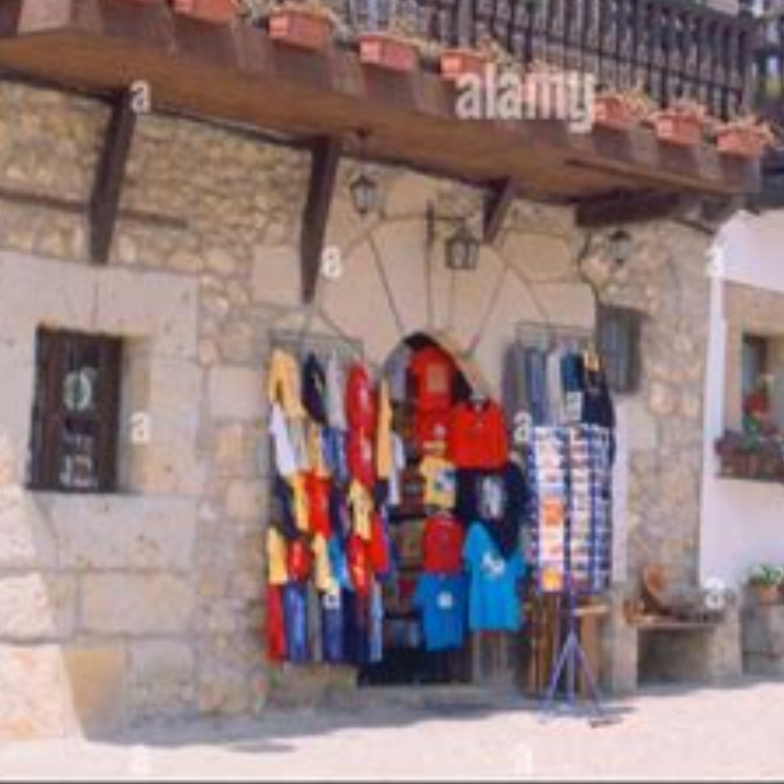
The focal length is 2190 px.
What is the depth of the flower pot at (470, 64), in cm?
1164.8
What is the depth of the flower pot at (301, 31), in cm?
1075.8
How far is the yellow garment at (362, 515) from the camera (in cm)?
1219.5
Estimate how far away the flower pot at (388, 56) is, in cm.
1120.3
